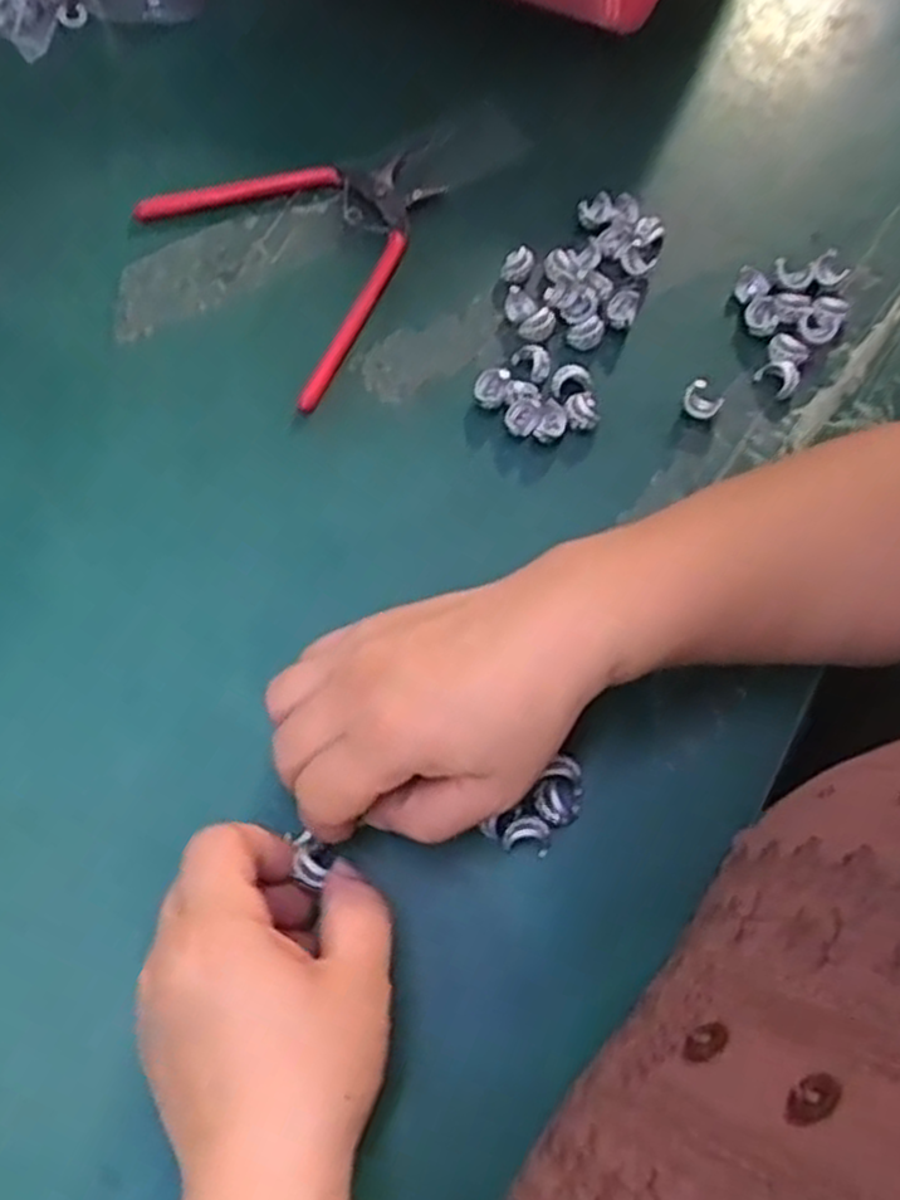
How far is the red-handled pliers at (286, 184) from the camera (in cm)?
46.8
